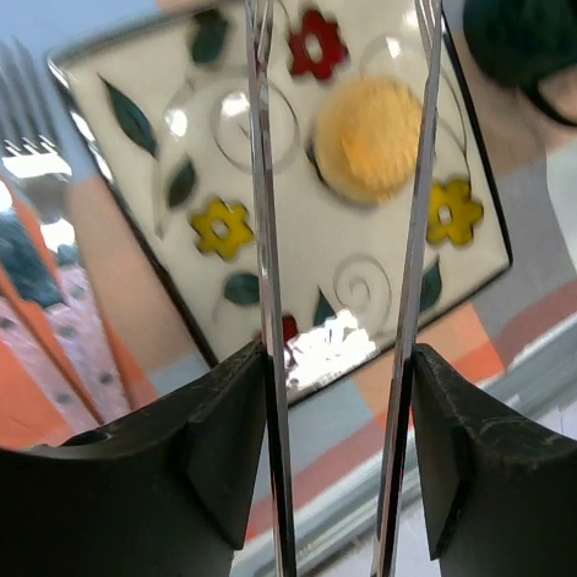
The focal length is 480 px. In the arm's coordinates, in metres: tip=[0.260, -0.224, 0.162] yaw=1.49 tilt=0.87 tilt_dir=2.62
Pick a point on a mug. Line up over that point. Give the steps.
Mug: at (522, 42)
Going straight down, the gripper lands at: (241, 302)
Offset right in the image: about 0.159 m
Offset up in the image: about 0.150 m
Image right, in the arm's axes = (cos(yaw), sin(yaw)) = (cos(1.49), sin(1.49)) = (0.081, 0.997)
Image up, in the arm's axes = (-sin(yaw), cos(yaw)) = (-0.997, 0.081)
Move = offset right * image right + offset up * image up = 0.159 * (0.081, 0.997) + 0.150 * (-0.997, 0.081) = (-0.137, 0.171) m
New position = tip + move = (0.260, -0.224) + (-0.137, 0.171) = (0.123, -0.053) m
Distance to move = sqrt((-0.137)^2 + 0.171^2) = 0.219 m
Lined up before moving (within 0.02 m)? 0.219 >= 0.02, so no
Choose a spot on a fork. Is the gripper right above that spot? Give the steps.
Fork: at (7, 79)
Going straight down, the gripper lands at: (241, 302)
Offset right in the image: about -0.102 m
Offset up in the image: about 0.108 m
Image right, in the arm's axes = (cos(yaw), sin(yaw)) = (cos(1.49), sin(1.49)) = (0.081, 0.997)
Image up, in the arm's axes = (-sin(yaw), cos(yaw)) = (-0.997, 0.081)
Move = offset right * image right + offset up * image up = -0.102 * (0.081, 0.997) + 0.108 * (-0.997, 0.081) = (-0.116, -0.093) m
New position = tip + move = (0.260, -0.224) + (-0.116, -0.093) = (0.144, -0.317) m
Distance to move = sqrt((-0.116)^2 + (-0.093)^2) = 0.149 m
Lined up (within 0.02 m)? 0.149 >= 0.02, so no
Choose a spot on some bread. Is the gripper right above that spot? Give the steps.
Bread: at (368, 129)
Going straight down, the gripper lands at: (241, 302)
Offset right in the image: about 0.059 m
Offset up in the image: about 0.092 m
Image right, in the arm's axes = (cos(yaw), sin(yaw)) = (cos(1.49), sin(1.49)) = (0.081, 0.997)
Image up, in the arm's axes = (-sin(yaw), cos(yaw)) = (-0.997, 0.081)
Move = offset right * image right + offset up * image up = 0.059 * (0.081, 0.997) + 0.092 * (-0.997, 0.081) = (-0.087, 0.066) m
New position = tip + move = (0.260, -0.224) + (-0.087, 0.066) = (0.173, -0.158) m
Distance to move = sqrt((-0.087)^2 + 0.066^2) = 0.109 m
Lined up (within 0.02 m)? 0.109 >= 0.02, so no
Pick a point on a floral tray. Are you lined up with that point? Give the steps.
Floral tray: at (154, 91)
Going straight down, the gripper lands at: (241, 302)
Offset right in the image: about -0.041 m
Offset up in the image: about 0.108 m
Image right, in the arm's axes = (cos(yaw), sin(yaw)) = (cos(1.49), sin(1.49)) = (0.081, 0.997)
Image up, in the arm's axes = (-sin(yaw), cos(yaw)) = (-0.997, 0.081)
Move = offset right * image right + offset up * image up = -0.041 * (0.081, 0.997) + 0.108 * (-0.997, 0.081) = (-0.111, -0.032) m
New position = tip + move = (0.260, -0.224) + (-0.111, -0.032) = (0.149, -0.256) m
Distance to move = sqrt((-0.111)^2 + (-0.032)^2) = 0.116 m
Lined up (within 0.02 m)? 0.116 >= 0.02, so no
